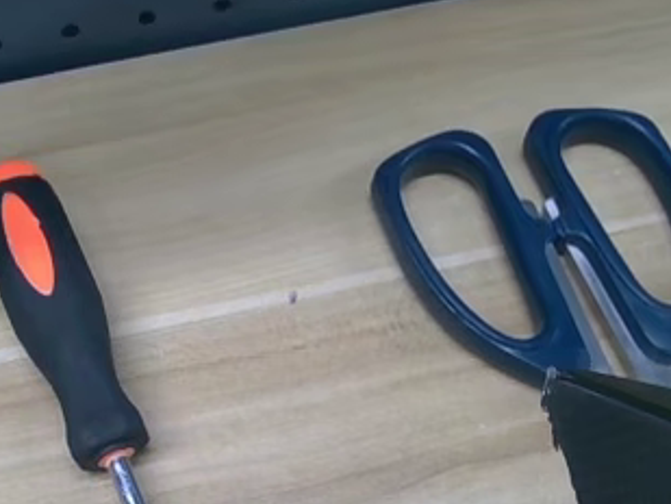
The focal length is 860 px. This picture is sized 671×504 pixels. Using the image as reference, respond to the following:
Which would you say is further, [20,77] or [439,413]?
[20,77]

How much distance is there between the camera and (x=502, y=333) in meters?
0.243

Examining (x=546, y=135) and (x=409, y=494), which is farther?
(x=546, y=135)

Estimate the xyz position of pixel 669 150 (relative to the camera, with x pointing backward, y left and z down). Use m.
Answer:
(-0.269, -0.096, -0.029)

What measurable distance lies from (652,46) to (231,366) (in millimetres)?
177

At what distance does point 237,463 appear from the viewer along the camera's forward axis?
21.2 cm

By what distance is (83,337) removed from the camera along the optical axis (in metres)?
0.215

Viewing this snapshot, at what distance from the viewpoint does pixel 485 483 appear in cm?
21.5

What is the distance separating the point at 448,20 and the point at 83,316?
16.3cm

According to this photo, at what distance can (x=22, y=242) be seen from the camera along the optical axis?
0.734ft

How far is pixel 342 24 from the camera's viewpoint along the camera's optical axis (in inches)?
11.88

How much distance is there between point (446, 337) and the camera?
0.238 metres

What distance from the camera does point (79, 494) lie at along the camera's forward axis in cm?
20.4

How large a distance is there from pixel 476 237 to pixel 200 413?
9.5cm

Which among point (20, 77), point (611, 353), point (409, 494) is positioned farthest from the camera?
point (20, 77)

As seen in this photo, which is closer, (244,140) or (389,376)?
(389,376)

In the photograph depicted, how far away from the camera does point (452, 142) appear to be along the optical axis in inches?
10.44

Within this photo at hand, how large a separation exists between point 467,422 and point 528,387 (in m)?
0.021

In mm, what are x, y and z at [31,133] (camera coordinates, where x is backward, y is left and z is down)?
(-268, 98, -39)

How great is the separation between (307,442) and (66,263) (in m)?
0.080

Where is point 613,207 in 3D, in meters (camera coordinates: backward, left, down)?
(-0.266, -0.079, -0.012)

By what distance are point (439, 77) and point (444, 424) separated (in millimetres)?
121

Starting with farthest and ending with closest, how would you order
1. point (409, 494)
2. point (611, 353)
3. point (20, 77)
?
point (20, 77)
point (611, 353)
point (409, 494)
